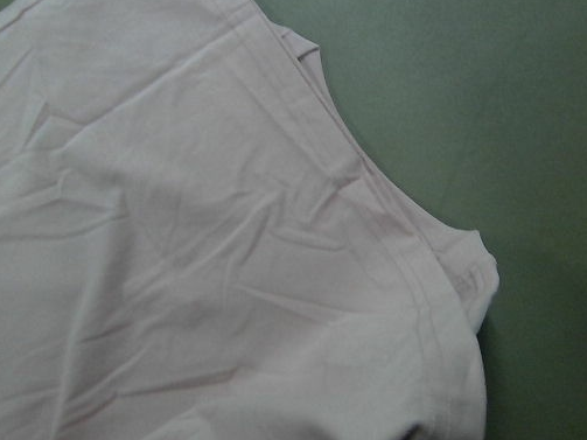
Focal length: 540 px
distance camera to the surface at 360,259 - 306 millimeters
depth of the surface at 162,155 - 342 millimeters
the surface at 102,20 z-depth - 368 millimeters
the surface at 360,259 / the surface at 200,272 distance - 94 millimeters
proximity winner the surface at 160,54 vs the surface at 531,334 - the surface at 531,334
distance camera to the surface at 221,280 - 318 millimeters
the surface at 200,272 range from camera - 321 millimeters
